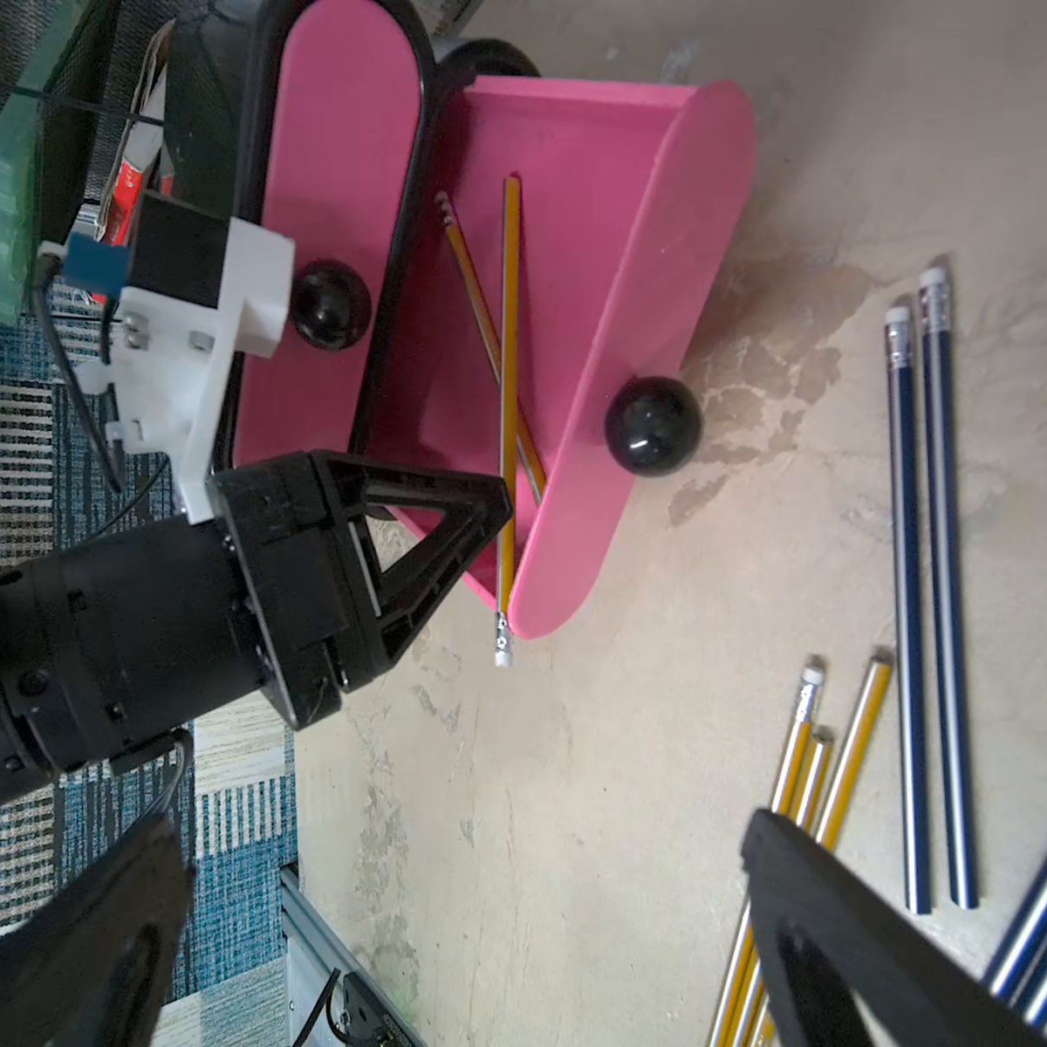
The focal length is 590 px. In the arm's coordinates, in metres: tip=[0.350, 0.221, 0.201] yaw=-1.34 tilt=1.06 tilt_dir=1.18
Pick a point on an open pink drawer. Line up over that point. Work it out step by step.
Open pink drawer: pixel (595, 164)
Where the gripper would land: (915, 708)
Error right in the picture ≈ -0.070 m
Error up in the picture ≈ 0.187 m
Picture right, in the arm's axes = (cos(yaw), sin(yaw)) = (cos(-1.34), sin(-1.34)) = (0.229, -0.973)
Picture up, in the arm's axes = (-sin(yaw), cos(yaw)) = (0.973, 0.229)
Move = error right × picture right + error up × picture up = -0.070 × (0.229, -0.973) + 0.187 × (0.973, 0.229) = (0.166, 0.111) m
Goal = tip + move = (0.350, 0.221) + (0.166, 0.111) = (0.516, 0.332) m
Length of the move = √(0.166² + 0.111²) = 0.200 m
Lined up to begin with (within 0.02 m)? 0.200 ≥ 0.02, so no
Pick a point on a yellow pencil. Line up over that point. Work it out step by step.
Yellow pencil: pixel (509, 363)
Where the gripper would land: (915, 708)
Error right in the picture ≈ -0.117 m
Error up in the picture ≈ 0.125 m
Picture right, in the arm's axes = (cos(yaw), sin(yaw)) = (cos(-1.34), sin(-1.34)) = (0.229, -0.973)
Picture up, in the arm's axes = (-sin(yaw), cos(yaw)) = (0.973, 0.229)
Move = error right × picture right + error up × picture up = -0.117 × (0.229, -0.973) + 0.125 × (0.973, 0.229) = (0.095, 0.142) m
Goal = tip + move = (0.350, 0.221) + (0.095, 0.142) = (0.445, 0.363) m
Length of the move = √(0.095² + 0.142²) = 0.171 m
Lined up to begin with (within 0.02 m)? 0.171 ≥ 0.02, so no
